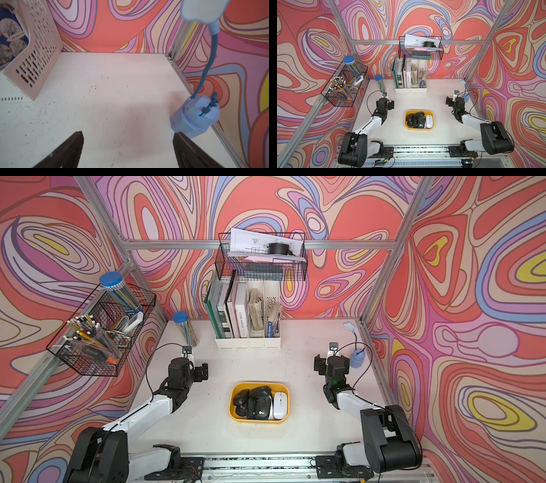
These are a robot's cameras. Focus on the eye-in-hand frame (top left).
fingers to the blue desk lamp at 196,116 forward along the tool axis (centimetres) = 6
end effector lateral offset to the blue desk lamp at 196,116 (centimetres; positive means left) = -12
